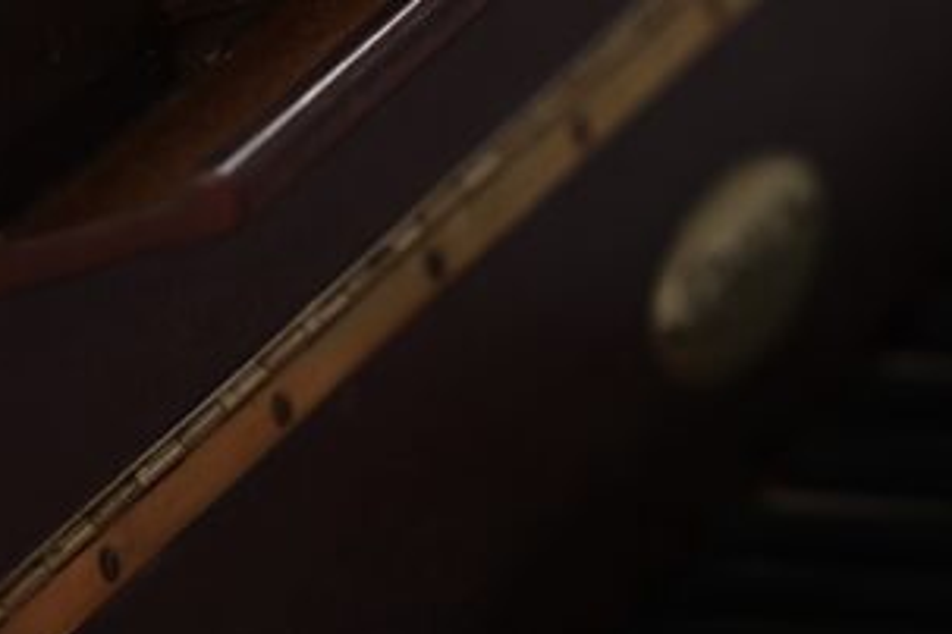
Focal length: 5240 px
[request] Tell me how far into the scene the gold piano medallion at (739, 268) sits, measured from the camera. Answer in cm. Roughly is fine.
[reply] Close to 93 cm.
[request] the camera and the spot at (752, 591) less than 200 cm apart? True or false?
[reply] true
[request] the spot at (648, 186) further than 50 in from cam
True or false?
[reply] false
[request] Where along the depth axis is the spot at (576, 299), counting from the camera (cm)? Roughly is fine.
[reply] Roughly 89 cm.
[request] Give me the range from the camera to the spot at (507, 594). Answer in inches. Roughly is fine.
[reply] Its depth is about 34 in.
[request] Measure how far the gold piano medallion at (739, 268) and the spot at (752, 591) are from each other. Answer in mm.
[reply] Roughly 63 mm in a straight line.
